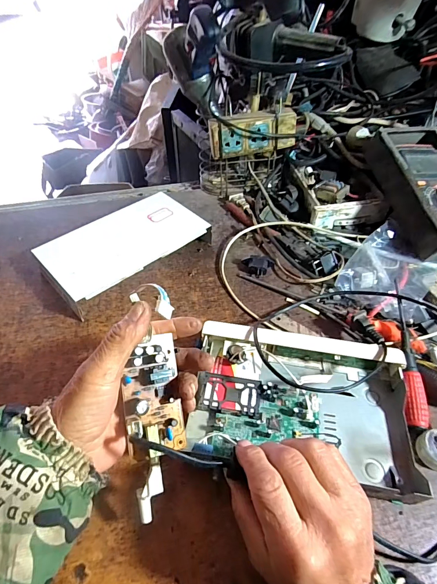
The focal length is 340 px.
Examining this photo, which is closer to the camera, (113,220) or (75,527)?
(75,527)

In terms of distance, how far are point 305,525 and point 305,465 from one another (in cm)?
3.6

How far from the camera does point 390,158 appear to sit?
1.651 feet

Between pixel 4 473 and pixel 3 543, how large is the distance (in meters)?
0.04

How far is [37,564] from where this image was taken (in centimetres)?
21.2

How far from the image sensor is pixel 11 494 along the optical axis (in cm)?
21.0

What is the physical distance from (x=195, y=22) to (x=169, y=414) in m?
0.47

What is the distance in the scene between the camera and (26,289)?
0.47m

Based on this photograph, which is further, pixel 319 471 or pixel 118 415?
pixel 118 415

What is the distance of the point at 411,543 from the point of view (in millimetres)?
289

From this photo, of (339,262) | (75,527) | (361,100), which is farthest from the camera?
(361,100)

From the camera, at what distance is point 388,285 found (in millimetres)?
459

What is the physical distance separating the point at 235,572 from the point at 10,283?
43.6 centimetres

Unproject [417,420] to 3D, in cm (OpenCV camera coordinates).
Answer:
(20.1, 13.0, 34.3)

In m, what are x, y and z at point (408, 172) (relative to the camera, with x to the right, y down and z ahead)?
(0.268, -0.168, 0.477)

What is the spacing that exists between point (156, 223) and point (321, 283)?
258 millimetres

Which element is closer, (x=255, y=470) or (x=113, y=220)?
(x=255, y=470)

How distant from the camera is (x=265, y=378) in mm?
370

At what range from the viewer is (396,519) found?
298 millimetres

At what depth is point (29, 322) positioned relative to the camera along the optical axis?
16.85 inches

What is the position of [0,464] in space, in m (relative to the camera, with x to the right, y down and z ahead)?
(-0.137, 0.108, 0.212)

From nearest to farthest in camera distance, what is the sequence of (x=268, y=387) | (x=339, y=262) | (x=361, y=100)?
(x=268, y=387) → (x=339, y=262) → (x=361, y=100)

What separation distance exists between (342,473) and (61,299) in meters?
0.39
